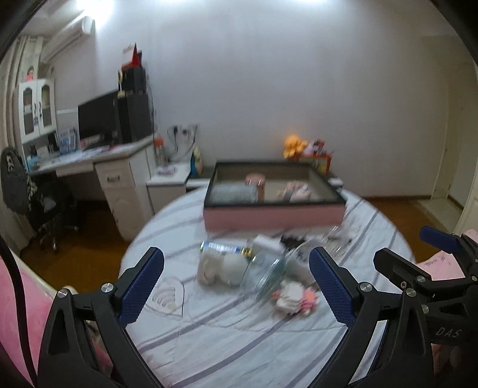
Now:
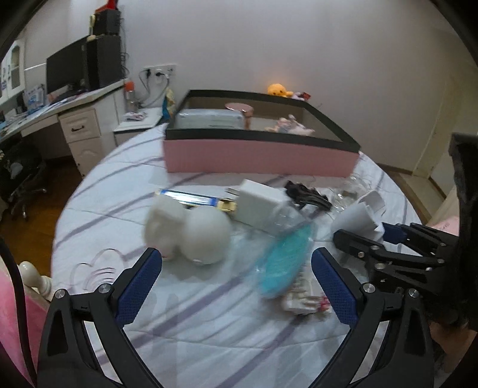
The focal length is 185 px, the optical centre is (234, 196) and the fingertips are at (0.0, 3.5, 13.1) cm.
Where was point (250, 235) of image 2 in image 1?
[260, 268]
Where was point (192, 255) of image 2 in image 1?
[225, 280]
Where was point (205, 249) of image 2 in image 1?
[233, 276]
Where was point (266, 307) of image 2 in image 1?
[267, 309]
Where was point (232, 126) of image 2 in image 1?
[250, 200]
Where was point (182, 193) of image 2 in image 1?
[219, 244]
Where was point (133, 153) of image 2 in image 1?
[179, 215]
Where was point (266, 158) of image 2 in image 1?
[274, 219]
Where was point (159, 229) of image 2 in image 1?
[208, 265]
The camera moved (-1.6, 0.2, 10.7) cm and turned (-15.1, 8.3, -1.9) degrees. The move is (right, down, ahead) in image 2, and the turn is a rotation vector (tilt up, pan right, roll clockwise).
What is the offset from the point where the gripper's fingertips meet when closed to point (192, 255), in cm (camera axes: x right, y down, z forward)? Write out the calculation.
Same point in image 1: (225, 280)
Lens distortion: too large to triangulate
Depth ≈ 12.3 cm
Right of the camera ≈ -3.0 cm
Down from the camera ≈ 4.2 cm
From the fingertips = (right, down, depth) - fingertips = (-3.0, 4.2, 12.3) - (0.0, 3.5, 13.1) = (-3.0, 0.7, -0.8) cm
Between the fingers? maybe
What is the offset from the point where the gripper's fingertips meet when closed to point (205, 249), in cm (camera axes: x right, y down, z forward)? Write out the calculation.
Same point in image 1: (233, 276)
Lens distortion: too large to triangulate
Depth ≈ 12.1 cm
Right of the camera ≈ -2.0 cm
Down from the camera ≈ 3.6 cm
From the fingertips = (right, down, depth) - fingertips = (-2.0, 3.6, 12.1) - (0.0, 3.5, 13.1) = (-2.0, 0.1, -1.0) cm
Between the fingers? yes
